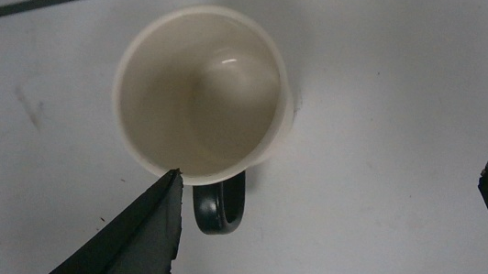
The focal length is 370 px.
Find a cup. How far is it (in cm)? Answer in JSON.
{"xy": [204, 105], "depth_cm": 27.6}
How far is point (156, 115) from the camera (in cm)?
22.6
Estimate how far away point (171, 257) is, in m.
0.092
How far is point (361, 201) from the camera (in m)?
0.256
